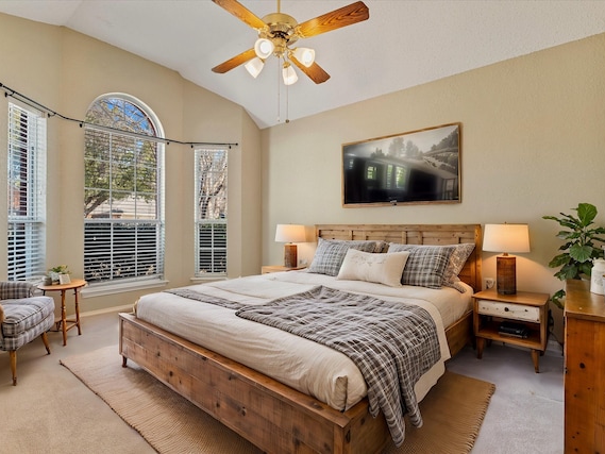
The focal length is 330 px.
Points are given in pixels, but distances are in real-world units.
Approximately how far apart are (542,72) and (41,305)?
4.98 m

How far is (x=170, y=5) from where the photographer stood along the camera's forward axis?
11.3 feet

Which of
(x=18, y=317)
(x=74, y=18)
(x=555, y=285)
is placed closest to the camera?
(x=18, y=317)

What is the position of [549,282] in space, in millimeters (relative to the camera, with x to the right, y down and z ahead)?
(2243, 503, 3048)

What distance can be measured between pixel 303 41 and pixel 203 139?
7.19 feet

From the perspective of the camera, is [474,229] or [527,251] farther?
[474,229]

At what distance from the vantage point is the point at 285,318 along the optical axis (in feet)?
6.59

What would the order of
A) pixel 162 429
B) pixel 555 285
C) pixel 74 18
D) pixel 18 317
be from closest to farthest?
pixel 162 429 < pixel 18 317 < pixel 555 285 < pixel 74 18

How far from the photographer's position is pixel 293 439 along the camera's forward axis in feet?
4.93

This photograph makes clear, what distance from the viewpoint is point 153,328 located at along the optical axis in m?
2.47

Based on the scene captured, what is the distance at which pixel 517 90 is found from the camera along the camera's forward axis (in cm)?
317

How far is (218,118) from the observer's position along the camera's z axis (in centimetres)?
514

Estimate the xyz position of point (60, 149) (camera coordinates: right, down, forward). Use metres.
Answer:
(-2.90, -0.93, 3.89)

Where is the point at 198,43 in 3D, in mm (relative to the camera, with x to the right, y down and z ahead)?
(-1303, -2294, 4094)

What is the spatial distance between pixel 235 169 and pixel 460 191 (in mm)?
3224

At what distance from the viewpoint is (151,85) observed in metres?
4.70

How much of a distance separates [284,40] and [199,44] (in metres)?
2.39

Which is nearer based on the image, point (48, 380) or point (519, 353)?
point (48, 380)

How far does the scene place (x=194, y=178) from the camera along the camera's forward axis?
5.11 m

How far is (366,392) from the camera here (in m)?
1.50

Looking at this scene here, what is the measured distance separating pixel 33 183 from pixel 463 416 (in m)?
4.65

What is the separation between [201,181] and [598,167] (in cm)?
471

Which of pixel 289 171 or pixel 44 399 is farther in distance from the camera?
pixel 289 171
